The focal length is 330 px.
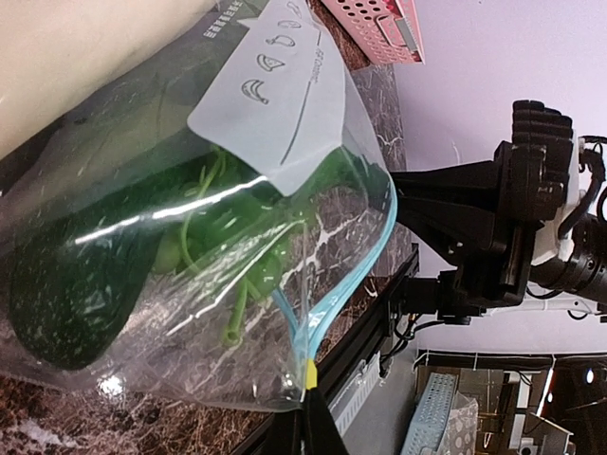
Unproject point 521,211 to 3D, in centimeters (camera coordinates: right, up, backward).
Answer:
(9.4, 0.7, -11.3)

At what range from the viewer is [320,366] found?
0.283 m

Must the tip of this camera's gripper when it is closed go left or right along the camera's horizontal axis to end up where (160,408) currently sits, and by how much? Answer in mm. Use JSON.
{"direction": "left", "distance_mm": 69}

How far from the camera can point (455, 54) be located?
0.595 meters

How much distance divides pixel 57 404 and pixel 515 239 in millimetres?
231

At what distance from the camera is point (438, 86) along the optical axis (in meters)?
0.630

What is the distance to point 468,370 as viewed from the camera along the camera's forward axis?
2.292 feet

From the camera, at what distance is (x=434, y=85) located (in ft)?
2.082

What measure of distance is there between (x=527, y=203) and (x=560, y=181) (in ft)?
0.064

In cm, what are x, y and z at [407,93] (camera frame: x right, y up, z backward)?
(25.6, 30.9, -66.9)

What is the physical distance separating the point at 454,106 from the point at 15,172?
2.442ft

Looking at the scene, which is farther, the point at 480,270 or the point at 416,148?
the point at 416,148

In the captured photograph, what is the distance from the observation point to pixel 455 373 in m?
0.770

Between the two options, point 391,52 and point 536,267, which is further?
point 391,52

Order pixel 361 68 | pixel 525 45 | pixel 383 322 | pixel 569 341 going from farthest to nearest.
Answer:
pixel 569 341, pixel 525 45, pixel 383 322, pixel 361 68

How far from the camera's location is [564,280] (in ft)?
0.492

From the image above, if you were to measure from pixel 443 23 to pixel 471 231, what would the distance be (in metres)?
0.689

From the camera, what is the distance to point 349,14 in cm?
32.3

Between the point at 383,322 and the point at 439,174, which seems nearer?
the point at 439,174

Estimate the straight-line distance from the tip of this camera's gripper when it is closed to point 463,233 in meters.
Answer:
0.123

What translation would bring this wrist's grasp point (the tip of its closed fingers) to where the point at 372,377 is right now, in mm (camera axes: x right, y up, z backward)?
(104, -152, -318)

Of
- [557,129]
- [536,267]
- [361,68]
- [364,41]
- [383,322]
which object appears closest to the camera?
[557,129]

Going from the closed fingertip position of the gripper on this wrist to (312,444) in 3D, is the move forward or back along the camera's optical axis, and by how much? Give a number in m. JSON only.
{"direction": "back", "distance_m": 0.030}

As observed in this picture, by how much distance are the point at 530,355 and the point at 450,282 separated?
0.412m

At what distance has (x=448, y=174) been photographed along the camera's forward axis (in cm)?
17.5

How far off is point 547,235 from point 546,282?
52mm

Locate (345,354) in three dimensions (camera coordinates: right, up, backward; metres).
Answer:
(0.055, -0.136, -0.333)
